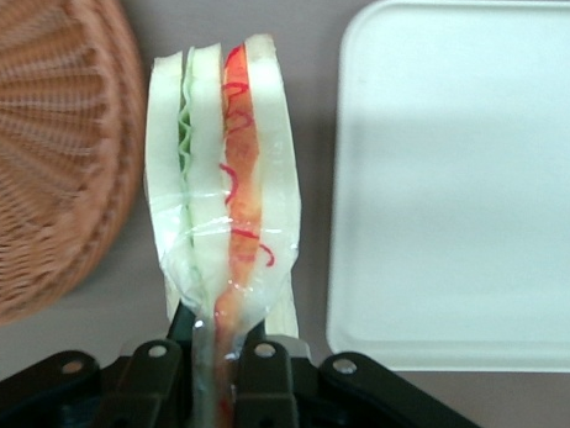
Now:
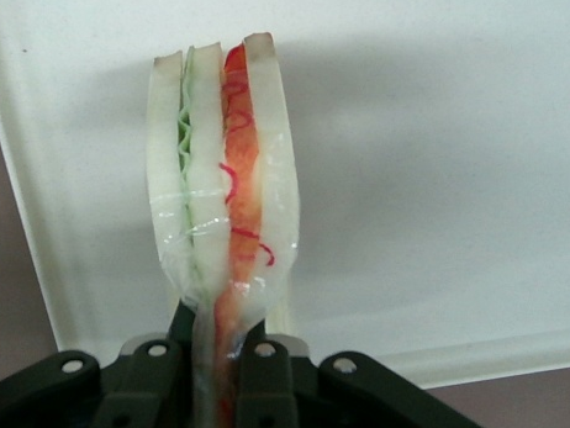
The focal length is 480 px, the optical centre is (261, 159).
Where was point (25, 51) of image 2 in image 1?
[362, 80]
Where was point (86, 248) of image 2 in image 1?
[362, 224]
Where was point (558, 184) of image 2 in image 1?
out of view
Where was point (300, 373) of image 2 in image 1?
on the gripper
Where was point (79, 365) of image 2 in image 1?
on the gripper
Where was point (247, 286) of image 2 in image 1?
moved
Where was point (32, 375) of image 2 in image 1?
on the gripper
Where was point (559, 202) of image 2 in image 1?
out of view
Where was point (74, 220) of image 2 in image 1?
[360, 202]
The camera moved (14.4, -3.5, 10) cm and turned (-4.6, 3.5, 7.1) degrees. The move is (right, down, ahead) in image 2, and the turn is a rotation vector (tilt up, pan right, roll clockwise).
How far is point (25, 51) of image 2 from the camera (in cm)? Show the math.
Match in image 1: (362, 80)
Lens distortion: small
Corrected for the turn = (362, 80) rotated by (4.6, -3.5, -7.1) degrees = (320, 31)
Shift in x = 320 - 25 = 295 px
Pixels from centre = 320 - 261 = 59 px
Depth = (focal length × move right - pixels from centre × move ahead) / shift = (480 × 14.4 - 59 × 10) / 295 = (6912 - 590) / 295 = 6322 / 295 = 21.4 cm
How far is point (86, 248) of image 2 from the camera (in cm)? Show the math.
Match in image 1: (362, 224)
Lens distortion: small
Corrected for the turn = (362, 224) rotated by (4.6, -3.5, -7.1) degrees = (336, 174)
Shift in x = 336 - 86 = 250 px
Pixels from centre = 336 - 261 = 75 px
Depth = (focal length × move right - pixels from centre × move ahead) / shift = (480 × 14.4 - 75 × 10) / 250 = (6912 - 750) / 250 = 6162 / 250 = 24.6 cm
